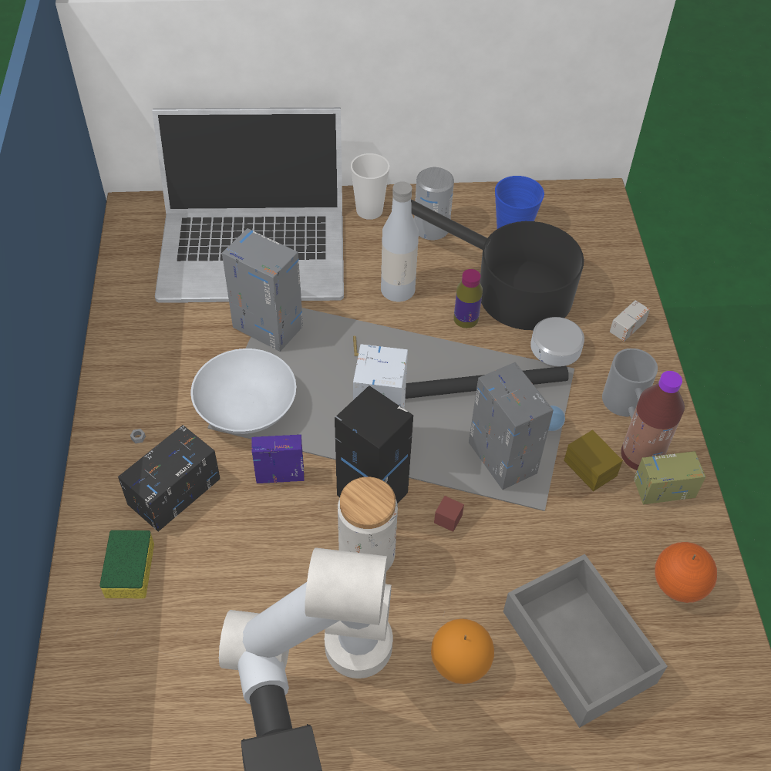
Is the box at (170, 477) or the can at (557, 341) the nearer one?
The box.
Depth reading at the bin at (583, 639) in cm? Roughly is fine. Say it as you would aloud.
One hundred thirty-seven centimetres.
What distance separates the point at (326, 299) from the camera in cm? Roughly is fine. Say it as you would aloud.
One hundred seventy-five centimetres.
